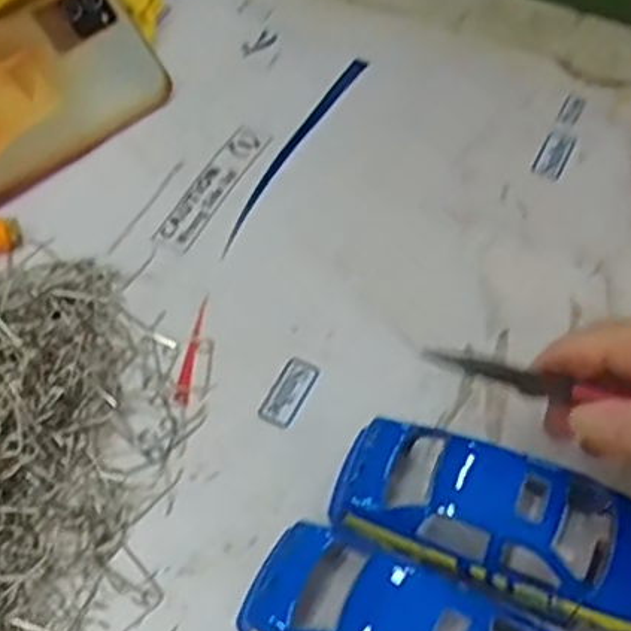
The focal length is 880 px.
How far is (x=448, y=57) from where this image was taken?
0.510 metres

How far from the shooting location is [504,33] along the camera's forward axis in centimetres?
53.2

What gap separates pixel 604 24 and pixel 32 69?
33.3 cm

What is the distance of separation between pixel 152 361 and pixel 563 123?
26.1 centimetres

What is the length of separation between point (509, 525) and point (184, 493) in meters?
0.128

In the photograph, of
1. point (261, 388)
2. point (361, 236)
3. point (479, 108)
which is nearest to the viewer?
point (261, 388)

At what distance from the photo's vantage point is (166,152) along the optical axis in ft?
1.519

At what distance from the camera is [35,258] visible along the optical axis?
41.3cm

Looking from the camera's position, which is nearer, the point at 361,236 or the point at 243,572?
the point at 243,572

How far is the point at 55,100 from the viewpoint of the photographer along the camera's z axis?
44.7 cm

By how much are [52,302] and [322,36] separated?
0.807ft

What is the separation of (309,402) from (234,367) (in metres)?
0.037

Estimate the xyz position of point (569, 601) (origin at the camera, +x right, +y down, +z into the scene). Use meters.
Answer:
(0.088, 0.100, 0.303)

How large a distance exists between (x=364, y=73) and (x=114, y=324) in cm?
21.9

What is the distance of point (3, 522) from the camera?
1.051 ft

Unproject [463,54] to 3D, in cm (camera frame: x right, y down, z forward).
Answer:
(8.5, -15.1, 51.6)

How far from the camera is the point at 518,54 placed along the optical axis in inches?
20.44

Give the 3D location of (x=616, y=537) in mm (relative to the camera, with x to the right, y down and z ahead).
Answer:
(109, 81, 318)

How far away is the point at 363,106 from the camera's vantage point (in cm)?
48.9

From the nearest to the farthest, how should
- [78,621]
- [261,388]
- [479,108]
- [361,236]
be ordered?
1. [78,621]
2. [261,388]
3. [361,236]
4. [479,108]

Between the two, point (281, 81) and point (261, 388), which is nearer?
point (261, 388)

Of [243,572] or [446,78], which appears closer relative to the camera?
[243,572]

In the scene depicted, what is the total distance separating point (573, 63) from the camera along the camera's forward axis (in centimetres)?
51.6
